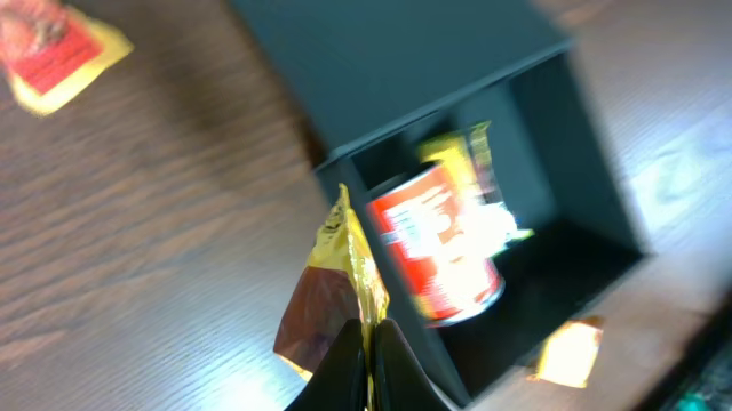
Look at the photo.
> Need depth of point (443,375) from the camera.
23.7 centimeters.
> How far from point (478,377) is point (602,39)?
36.3 centimeters.
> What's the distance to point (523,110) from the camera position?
33.0 centimeters.
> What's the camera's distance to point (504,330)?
28.0 centimeters.
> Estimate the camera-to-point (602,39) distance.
38.5 centimeters.
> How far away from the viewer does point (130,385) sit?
24.7 centimeters.
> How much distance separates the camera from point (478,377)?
24.8 centimeters.
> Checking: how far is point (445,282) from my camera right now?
24.5 centimeters.
